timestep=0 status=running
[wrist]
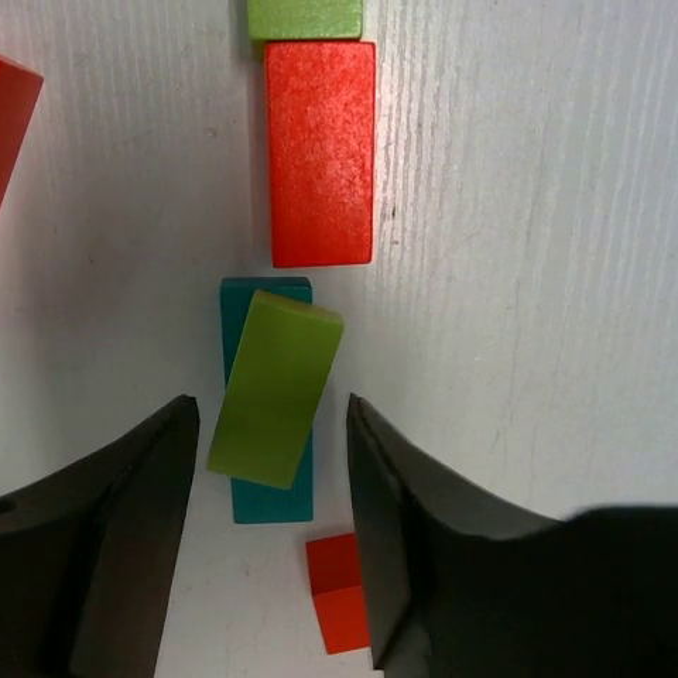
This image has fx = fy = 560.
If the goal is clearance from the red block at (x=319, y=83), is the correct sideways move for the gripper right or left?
left
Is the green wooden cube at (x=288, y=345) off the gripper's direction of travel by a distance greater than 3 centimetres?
no
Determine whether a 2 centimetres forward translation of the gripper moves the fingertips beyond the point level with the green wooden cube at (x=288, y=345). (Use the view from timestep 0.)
yes
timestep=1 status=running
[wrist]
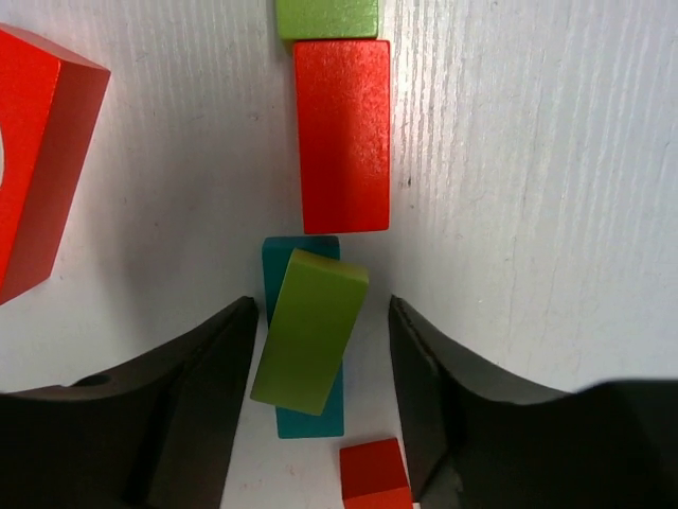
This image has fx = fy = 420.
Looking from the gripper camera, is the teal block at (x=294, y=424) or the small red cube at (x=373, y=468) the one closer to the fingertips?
the teal block
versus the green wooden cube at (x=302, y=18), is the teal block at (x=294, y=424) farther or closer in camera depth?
farther
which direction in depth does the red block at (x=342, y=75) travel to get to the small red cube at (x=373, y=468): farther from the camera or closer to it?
farther
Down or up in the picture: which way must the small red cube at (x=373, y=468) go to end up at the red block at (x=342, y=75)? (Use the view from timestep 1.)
up
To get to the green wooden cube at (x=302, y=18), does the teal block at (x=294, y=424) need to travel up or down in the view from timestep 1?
up
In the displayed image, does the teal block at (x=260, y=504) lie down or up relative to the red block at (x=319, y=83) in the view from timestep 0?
down
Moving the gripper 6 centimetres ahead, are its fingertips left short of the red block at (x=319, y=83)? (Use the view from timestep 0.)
no
